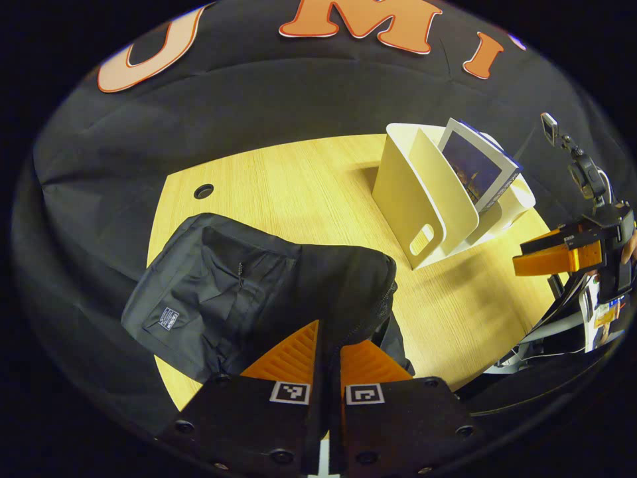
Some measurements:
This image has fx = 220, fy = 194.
Let me know the depth of the spot at pixel (235, 176).
Answer: Approximately 50.8 cm
Say the depth of the spot at pixel (329, 174).
Answer: Approximately 50.9 cm
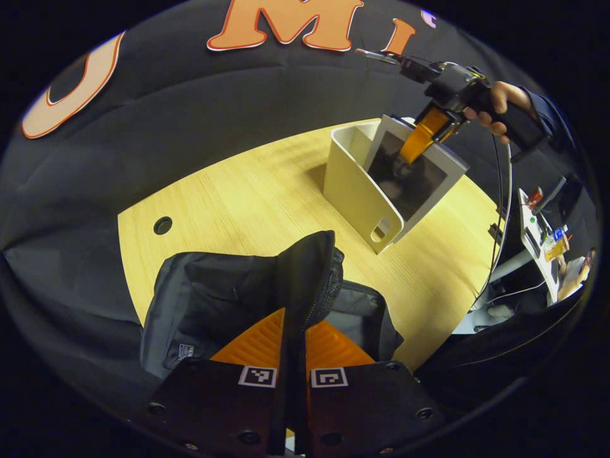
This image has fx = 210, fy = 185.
Let me know the depth of the spot at pixel (285, 355).
Answer: Approximately 8.2 cm
Say the depth of the spot at pixel (157, 314).
Answer: Approximately 23.3 cm
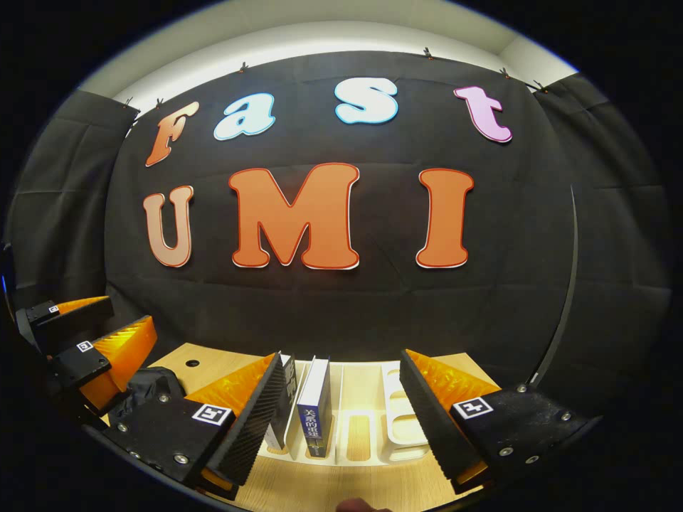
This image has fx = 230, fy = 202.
Let me know the depth of the spot at pixel (305, 405).
Answer: Approximately 24.1 cm
Say the depth of the spot at pixel (314, 97).
Answer: Approximately 51.7 cm
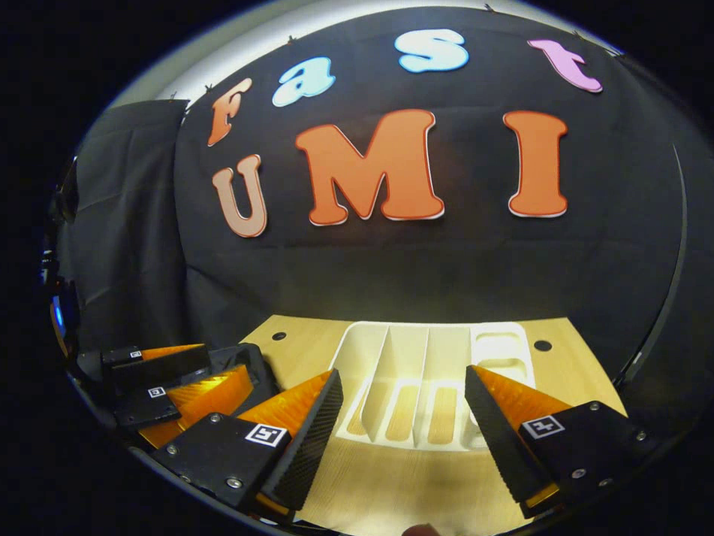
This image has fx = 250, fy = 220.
Let me know the depth of the spot at pixel (438, 428).
Answer: Approximately 33.0 cm
Say the depth of the spot at pixel (233, 168).
Answer: Approximately 68.4 cm
